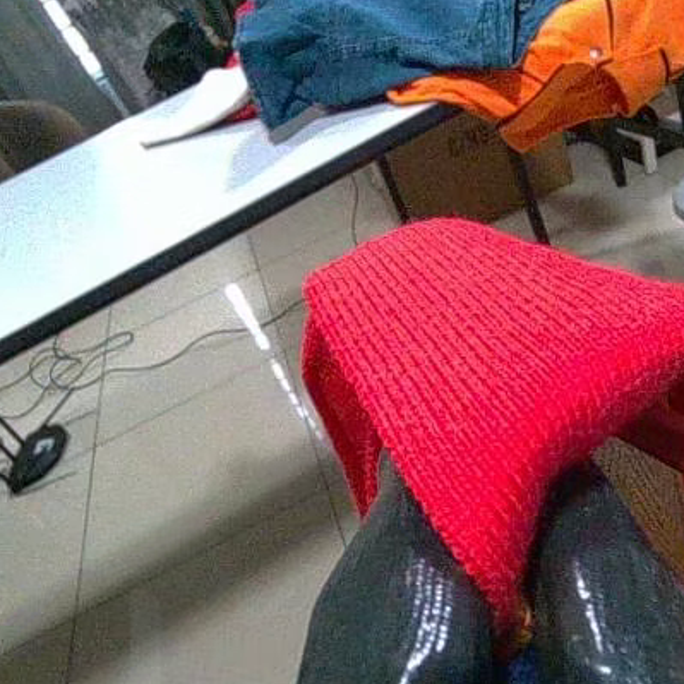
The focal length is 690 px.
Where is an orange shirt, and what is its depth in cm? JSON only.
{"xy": [648, 12], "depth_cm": 72.6}
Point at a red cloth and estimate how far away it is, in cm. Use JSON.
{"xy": [484, 355], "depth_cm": 7.4}
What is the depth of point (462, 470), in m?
0.063
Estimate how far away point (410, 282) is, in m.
0.093
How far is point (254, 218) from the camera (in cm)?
66.2
